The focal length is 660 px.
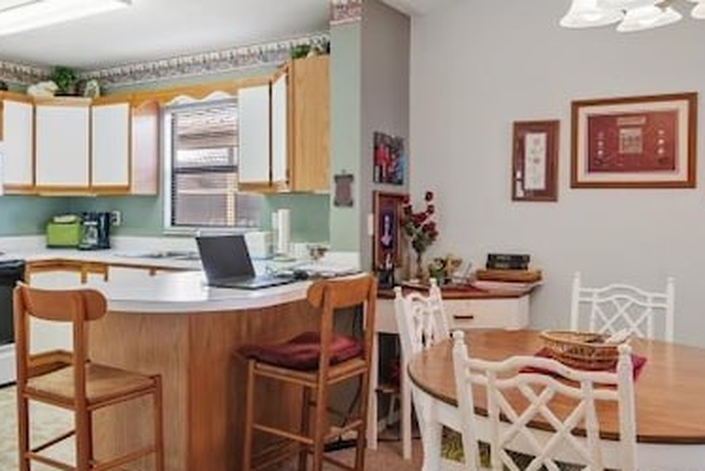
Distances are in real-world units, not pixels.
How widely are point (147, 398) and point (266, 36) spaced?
109 inches

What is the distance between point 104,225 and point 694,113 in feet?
14.3

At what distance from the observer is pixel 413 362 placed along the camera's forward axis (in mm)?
2264

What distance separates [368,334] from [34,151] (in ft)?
11.4

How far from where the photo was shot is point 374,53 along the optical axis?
3.85 metres

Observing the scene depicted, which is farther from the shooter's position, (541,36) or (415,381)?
(541,36)

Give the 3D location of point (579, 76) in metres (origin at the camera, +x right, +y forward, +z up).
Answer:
(1.27, 3.89, 0.91)

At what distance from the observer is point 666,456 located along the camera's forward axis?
168cm

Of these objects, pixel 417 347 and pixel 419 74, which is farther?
pixel 419 74

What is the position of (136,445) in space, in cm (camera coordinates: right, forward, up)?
(-92, 278, -89)

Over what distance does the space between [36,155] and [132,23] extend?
157cm

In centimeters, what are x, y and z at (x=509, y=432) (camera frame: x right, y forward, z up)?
(37, 169, -47)

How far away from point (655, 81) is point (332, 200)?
1.83 m

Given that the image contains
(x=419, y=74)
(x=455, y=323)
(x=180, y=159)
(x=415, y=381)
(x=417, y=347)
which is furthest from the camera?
(x=180, y=159)

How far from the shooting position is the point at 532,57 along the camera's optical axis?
4.00 meters

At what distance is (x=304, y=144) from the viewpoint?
401cm

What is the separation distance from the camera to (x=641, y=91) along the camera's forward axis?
12.3ft

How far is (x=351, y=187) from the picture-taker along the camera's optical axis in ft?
12.3

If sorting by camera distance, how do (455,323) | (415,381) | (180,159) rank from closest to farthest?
(415,381), (455,323), (180,159)

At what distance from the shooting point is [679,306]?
3712 mm

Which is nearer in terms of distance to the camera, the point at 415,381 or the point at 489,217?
the point at 415,381

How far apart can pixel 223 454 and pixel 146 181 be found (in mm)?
2911

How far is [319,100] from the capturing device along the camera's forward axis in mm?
3934
